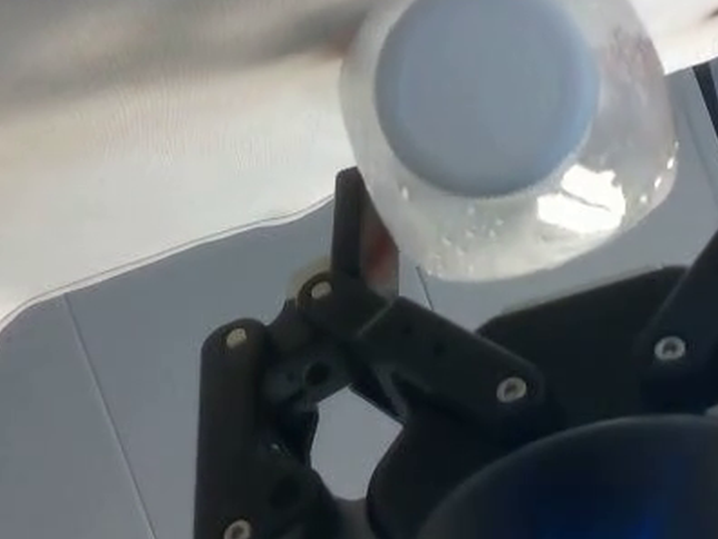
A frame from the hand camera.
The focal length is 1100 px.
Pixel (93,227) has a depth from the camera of 43 cm.
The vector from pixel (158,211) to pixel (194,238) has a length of 20 cm.
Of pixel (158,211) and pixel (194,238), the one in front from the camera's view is pixel (158,211).
